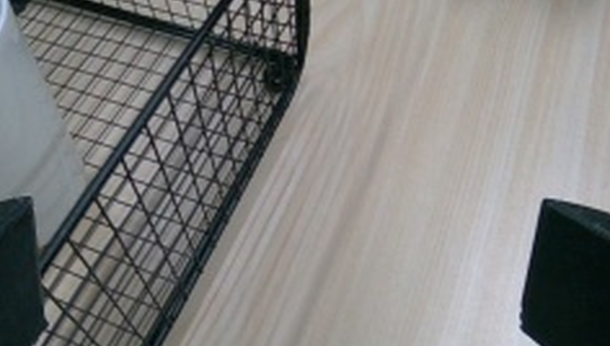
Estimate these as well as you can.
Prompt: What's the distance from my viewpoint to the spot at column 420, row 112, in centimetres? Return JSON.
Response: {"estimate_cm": 29.7}

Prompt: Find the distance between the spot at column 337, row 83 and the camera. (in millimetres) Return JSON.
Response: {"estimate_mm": 307}

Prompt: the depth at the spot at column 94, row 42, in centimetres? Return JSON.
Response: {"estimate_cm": 32.0}

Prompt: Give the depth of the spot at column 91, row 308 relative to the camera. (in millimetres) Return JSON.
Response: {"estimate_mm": 229}

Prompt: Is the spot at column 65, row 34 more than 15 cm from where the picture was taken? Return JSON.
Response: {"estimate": true}

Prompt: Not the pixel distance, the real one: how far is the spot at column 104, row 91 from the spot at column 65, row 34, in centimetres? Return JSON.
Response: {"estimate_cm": 5.7}

